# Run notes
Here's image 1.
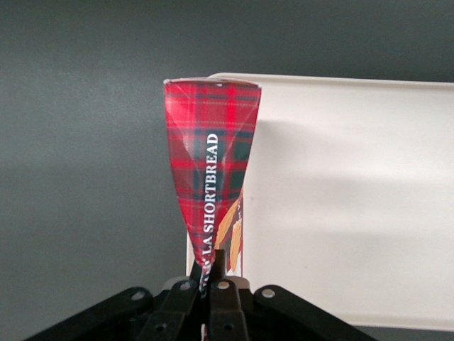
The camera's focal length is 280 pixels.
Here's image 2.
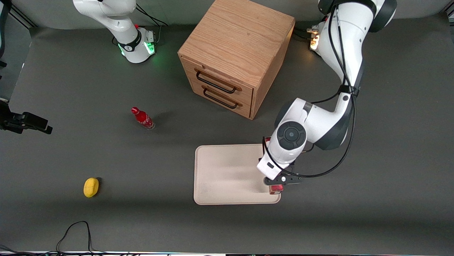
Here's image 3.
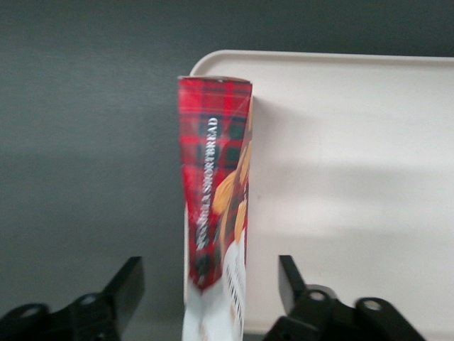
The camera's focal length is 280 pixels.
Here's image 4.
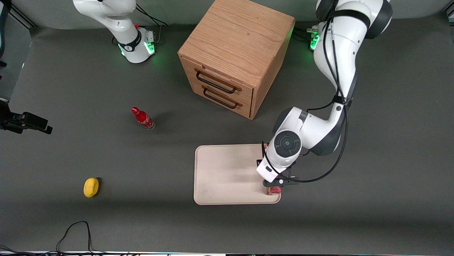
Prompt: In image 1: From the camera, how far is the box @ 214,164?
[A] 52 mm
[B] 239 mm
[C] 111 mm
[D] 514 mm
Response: C

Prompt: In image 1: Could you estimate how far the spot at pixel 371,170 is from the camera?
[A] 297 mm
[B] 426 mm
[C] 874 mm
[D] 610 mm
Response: A

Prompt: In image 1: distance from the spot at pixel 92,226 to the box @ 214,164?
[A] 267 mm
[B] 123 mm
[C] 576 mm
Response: A

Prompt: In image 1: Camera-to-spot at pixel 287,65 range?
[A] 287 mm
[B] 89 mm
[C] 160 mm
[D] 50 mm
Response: A

